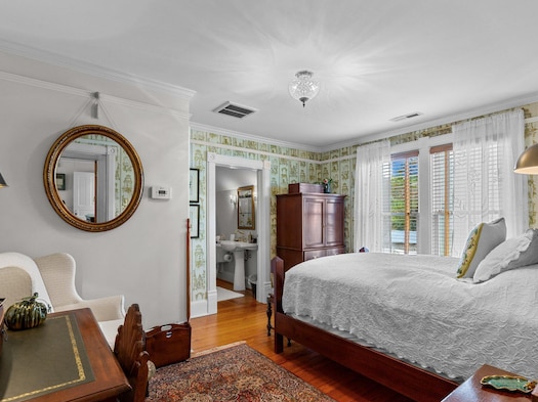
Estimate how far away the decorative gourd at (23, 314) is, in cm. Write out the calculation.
Edge pixels: (5, 325), (47, 304)
Actual size: about 22.3 cm
Apparent size = sqrt((47 - 5)^2 + (325 - 304)^2) = 47 px
Focal length: about 310 px
Distance from the camera = focal length * actual size / apparent size = 310 * 22.3 / 47 = 147.1 cm
